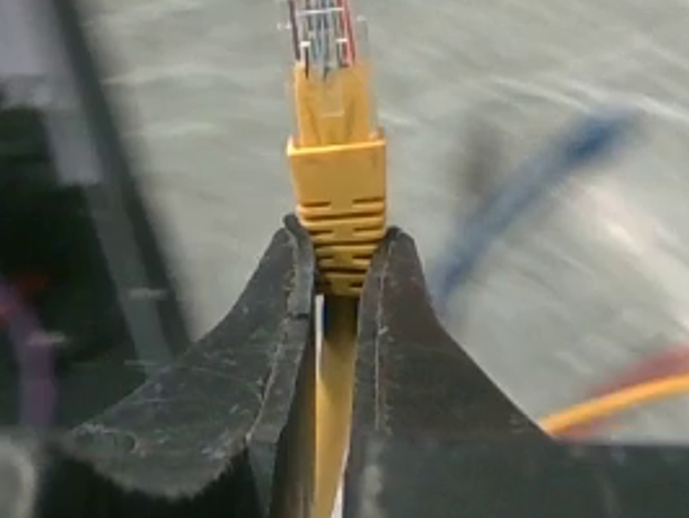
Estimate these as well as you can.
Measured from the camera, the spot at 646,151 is 52.1 centimeters away.
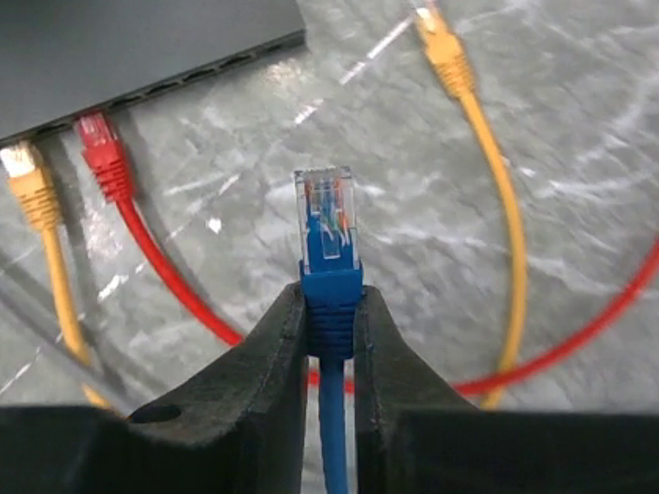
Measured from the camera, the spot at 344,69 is 24.4 centimeters away.
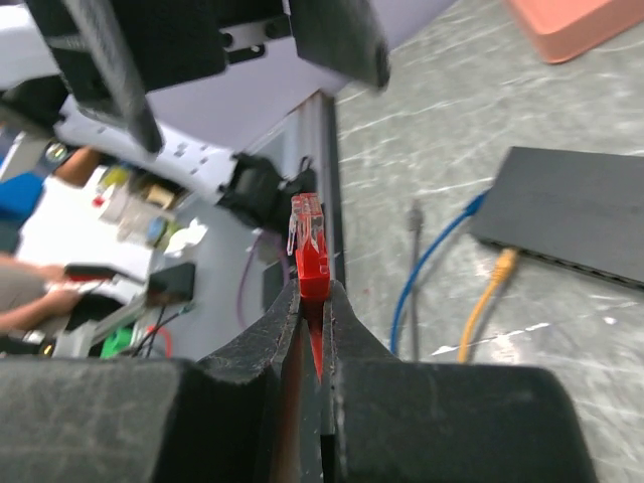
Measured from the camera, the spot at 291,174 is 70.6 centimeters away.
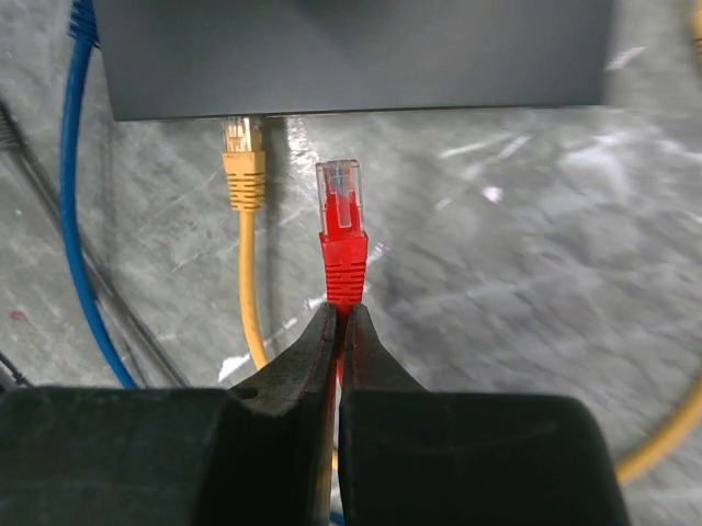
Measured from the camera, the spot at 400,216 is 16.4 centimeters away.
